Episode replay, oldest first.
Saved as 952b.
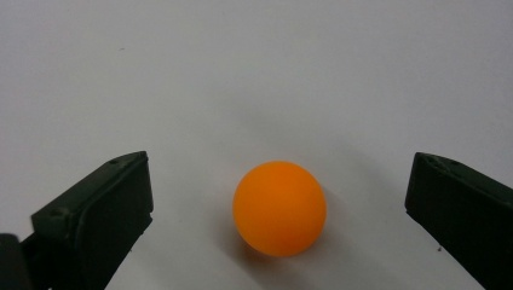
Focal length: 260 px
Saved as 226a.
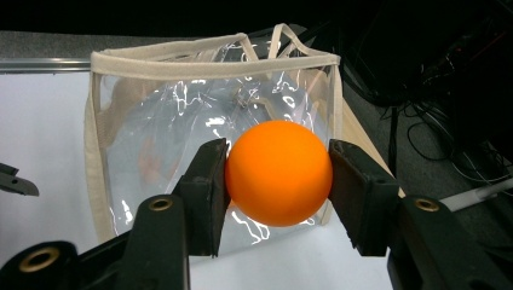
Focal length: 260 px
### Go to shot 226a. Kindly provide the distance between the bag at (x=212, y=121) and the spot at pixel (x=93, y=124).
22.1 cm

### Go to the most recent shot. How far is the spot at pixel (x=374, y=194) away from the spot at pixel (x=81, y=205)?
30.2 cm

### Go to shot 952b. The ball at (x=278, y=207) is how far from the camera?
10.3 cm

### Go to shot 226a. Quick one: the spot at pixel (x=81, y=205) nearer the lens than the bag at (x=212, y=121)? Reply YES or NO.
YES

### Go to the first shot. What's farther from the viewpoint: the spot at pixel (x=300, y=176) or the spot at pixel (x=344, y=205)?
the spot at pixel (x=344, y=205)

